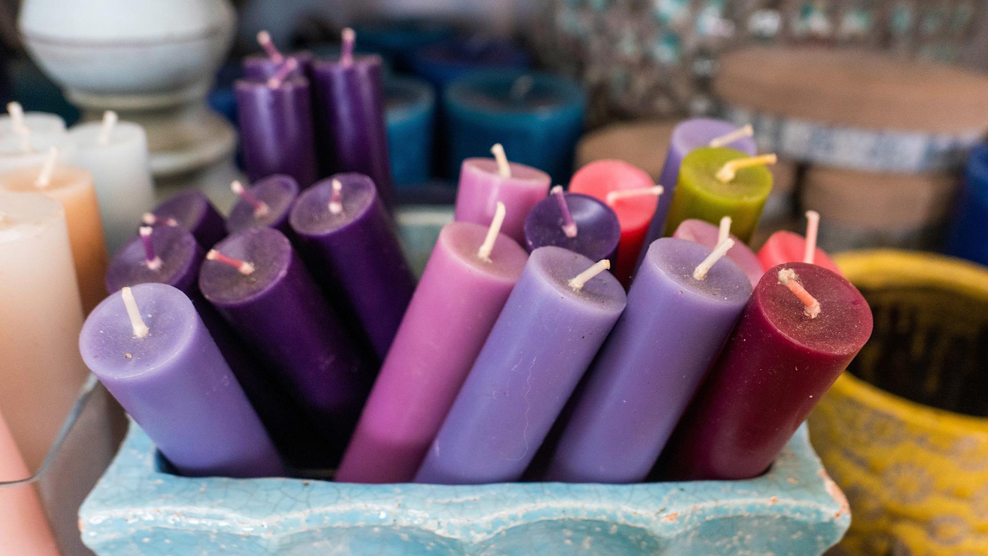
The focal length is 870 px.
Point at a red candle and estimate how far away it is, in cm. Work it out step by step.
Position in the image: (769, 373)
Endpoints: (688, 480), (842, 278)
Apparent size = √((842 - 688)² + (480 - 278)²) = 254 px
Physical size ≈ 9.3 cm
Depth = focal length × physical size / apparent size = 870 × 9.3 / 254 = 31.9 cm
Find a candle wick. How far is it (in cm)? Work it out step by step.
Position in the image: (634, 193)
Endpoints: (606, 198), (665, 189)
Apparent size = √((665 - 606)² + (198 - 189)²) = 60 px
Physical size ≈ 2.5 cm
Depth = focal length × physical size / apparent size = 870 × 2.5 / 60 = 36.2 cm
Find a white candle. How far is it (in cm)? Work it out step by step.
Position in the image: (117, 175)
Endpoints: (103, 123), (130, 238)
Apparent size = √((130 - 103)² + (238 - 123)²) = 118 px
Physical size ≈ 5.9 cm
Depth = focal length × physical size / apparent size = 870 × 5.9 / 118 = 43.5 cm
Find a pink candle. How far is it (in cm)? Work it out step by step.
Position in the image: (433, 351)
Endpoints: (366, 482), (502, 205)
Apparent size = √((502 - 366)² + (482 - 205)²) = 309 px
Physical size ≈ 12.6 cm
Depth = focal length × physical size / apparent size = 870 × 12.6 / 309 = 35.5 cm
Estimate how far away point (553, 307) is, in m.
0.306
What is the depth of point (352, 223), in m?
0.359
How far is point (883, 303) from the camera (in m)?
0.499
